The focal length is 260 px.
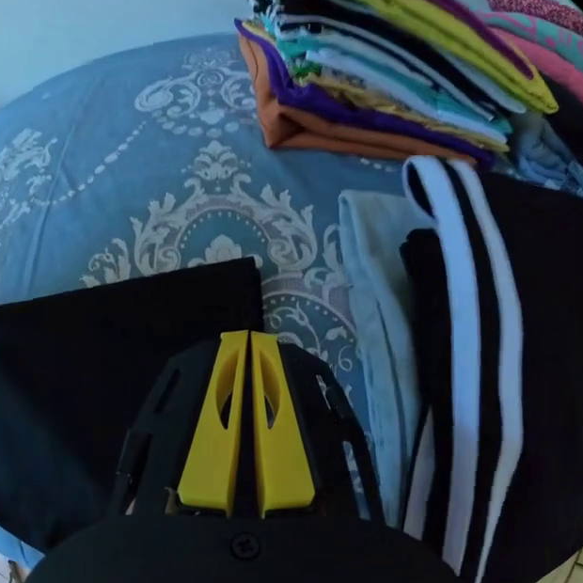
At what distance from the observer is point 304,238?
309 millimetres

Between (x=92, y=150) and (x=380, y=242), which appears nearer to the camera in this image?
(x=380, y=242)

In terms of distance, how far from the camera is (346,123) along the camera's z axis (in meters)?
0.333

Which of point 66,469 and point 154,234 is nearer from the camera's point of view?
point 66,469

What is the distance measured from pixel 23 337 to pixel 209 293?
0.241m

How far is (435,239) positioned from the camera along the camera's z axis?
7.85 inches

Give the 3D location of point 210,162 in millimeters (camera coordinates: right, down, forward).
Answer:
(-106, -186, 344)

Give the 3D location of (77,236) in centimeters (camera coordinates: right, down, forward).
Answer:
(-28.1, -8.9, 28.3)

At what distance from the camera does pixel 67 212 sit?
298 mm

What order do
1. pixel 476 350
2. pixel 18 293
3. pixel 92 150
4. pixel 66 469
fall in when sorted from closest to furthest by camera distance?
pixel 476 350
pixel 66 469
pixel 18 293
pixel 92 150

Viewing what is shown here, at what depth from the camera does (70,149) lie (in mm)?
355

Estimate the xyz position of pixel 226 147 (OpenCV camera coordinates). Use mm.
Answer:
(-87, -216, 359)

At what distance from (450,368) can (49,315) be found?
383 millimetres

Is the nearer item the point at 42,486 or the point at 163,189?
the point at 42,486

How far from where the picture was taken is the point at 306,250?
0.302 metres

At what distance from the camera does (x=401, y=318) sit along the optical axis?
0.701ft

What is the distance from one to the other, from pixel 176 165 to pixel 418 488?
0.448 meters

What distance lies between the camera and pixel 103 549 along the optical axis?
2.6 cm

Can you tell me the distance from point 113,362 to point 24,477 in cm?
19.1

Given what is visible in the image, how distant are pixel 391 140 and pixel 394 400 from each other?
352mm

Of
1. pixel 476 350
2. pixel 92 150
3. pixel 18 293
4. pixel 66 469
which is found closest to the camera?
pixel 476 350

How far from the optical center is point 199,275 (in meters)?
0.263

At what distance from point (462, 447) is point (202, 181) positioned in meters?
0.379
